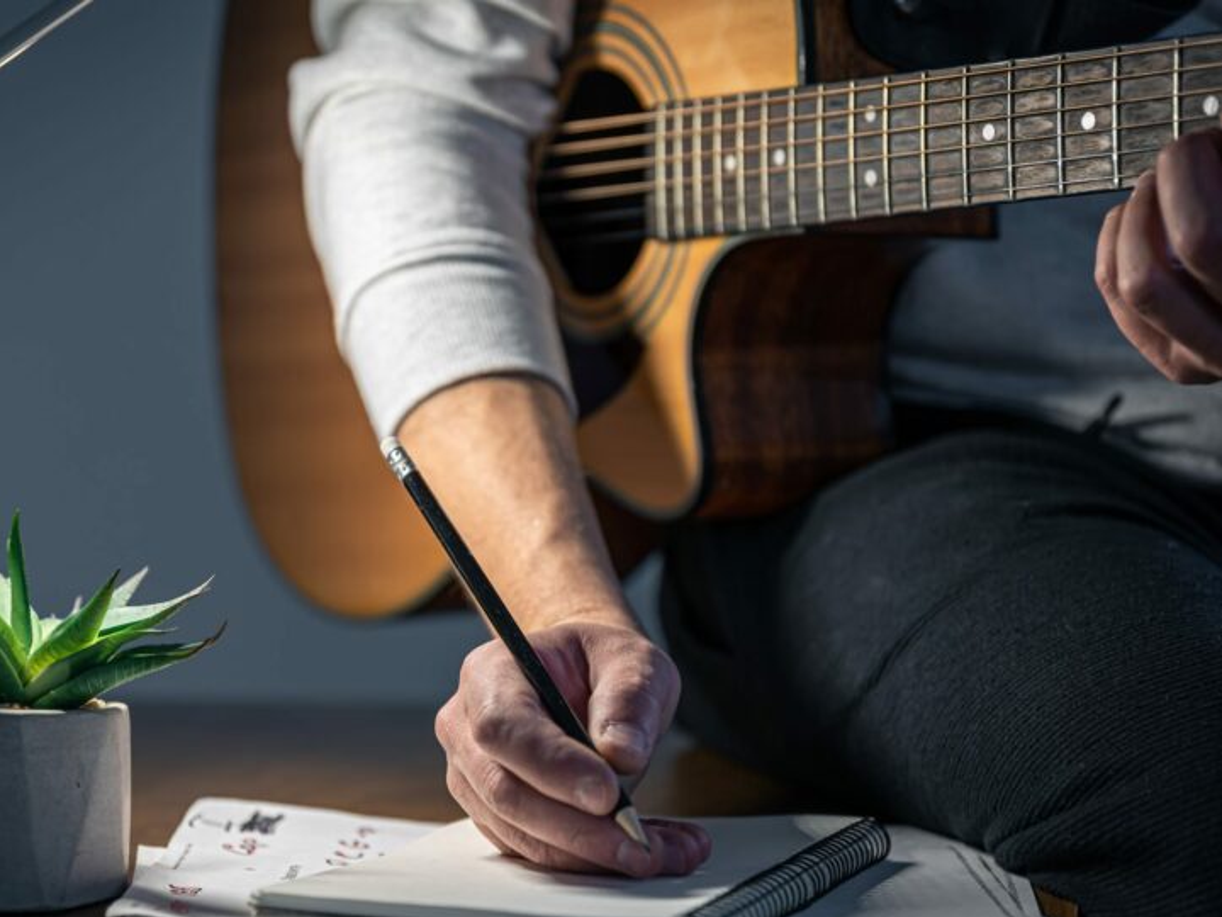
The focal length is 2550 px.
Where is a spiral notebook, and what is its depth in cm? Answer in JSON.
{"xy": [574, 909], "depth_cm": 83.0}
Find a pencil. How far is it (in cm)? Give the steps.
Pixel: (503, 622)
Edges: (387, 438), (649, 849)
Size in the image = sqrt((649 - 387)^2 + (849 - 438)^2) = 487 px
True size ≈ 17.2 cm
Distance = focal length * true size / size in the image = 2550 * 17.2 / 487 = 90.1 cm
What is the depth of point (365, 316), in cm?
127.3
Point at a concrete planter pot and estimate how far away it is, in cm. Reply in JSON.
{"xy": [16, 807], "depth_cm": 89.5}
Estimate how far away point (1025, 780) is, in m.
0.99
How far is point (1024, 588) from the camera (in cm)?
107.0
